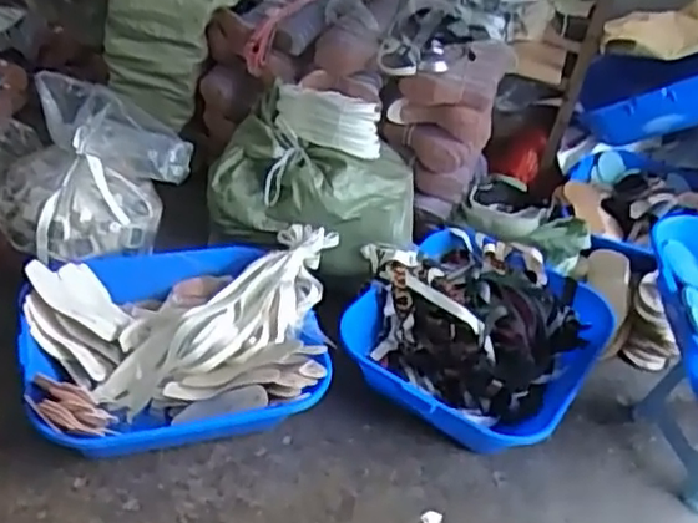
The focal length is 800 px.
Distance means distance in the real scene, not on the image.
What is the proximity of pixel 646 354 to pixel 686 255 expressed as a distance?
397 mm

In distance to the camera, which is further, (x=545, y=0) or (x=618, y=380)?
(x=545, y=0)

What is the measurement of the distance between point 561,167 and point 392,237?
902mm

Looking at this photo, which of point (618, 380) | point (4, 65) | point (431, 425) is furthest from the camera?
point (4, 65)

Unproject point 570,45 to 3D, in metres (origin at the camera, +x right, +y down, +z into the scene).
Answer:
(0.680, -0.665, 2.463)

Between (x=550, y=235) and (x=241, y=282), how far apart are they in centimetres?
85.3

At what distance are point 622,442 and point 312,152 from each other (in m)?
1.00

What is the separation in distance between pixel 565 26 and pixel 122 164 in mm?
1704

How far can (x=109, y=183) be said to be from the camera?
5.849 feet

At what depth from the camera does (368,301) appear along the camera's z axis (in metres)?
1.94

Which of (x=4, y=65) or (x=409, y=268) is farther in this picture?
(x=4, y=65)

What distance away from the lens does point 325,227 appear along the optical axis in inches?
75.66

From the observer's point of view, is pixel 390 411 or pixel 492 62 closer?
pixel 390 411

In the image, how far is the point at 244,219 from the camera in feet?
6.34

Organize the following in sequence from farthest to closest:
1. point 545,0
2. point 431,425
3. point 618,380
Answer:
point 545,0, point 618,380, point 431,425

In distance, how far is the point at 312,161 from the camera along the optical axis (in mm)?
1889

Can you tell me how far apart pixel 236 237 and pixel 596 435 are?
38.90 inches

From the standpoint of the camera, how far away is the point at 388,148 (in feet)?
6.61

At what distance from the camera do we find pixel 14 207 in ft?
5.54

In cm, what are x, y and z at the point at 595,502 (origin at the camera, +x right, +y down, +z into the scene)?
(53.5, 52.5, 174.3)

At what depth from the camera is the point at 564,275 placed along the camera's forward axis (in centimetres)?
211.9

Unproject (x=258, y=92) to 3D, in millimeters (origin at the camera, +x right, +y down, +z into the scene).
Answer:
(-223, -416, 1957)

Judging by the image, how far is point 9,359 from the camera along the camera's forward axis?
178.2cm
